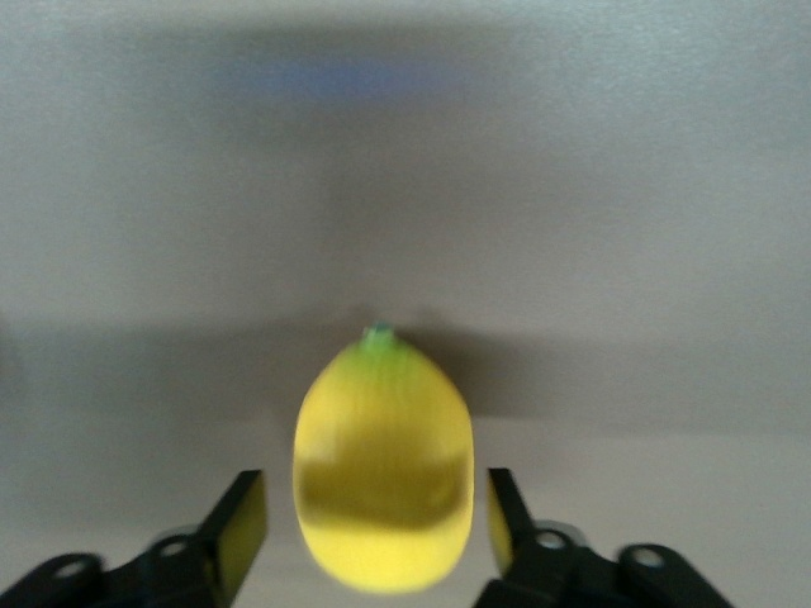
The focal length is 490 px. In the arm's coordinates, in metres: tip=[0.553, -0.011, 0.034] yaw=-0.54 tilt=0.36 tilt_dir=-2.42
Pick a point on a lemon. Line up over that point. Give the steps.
Lemon: pixel (384, 433)
Spot straight below the gripper: (376, 484)
Error right in the image ≈ 0.004 m
Error up in the image ≈ 0.022 m
Image right, in the arm's axes = (cos(yaw), sin(yaw)) = (cos(-0.54), sin(-0.54)) = (0.858, -0.514)
Image up, in the arm's axes = (-sin(yaw), cos(yaw)) = (0.514, 0.858)
Move = error right * image right + error up * image up = 0.004 * (0.858, -0.514) + 0.022 * (0.514, 0.858) = (0.015, 0.017) m
Target = tip + move = (0.553, -0.011) + (0.015, 0.017) = (0.568, 0.006) m
Length of the move = sqrt(0.015^2 + 0.017^2) = 0.023 m
Lined up before the move (within 0.02 m)? 0.023 >= 0.02, so no
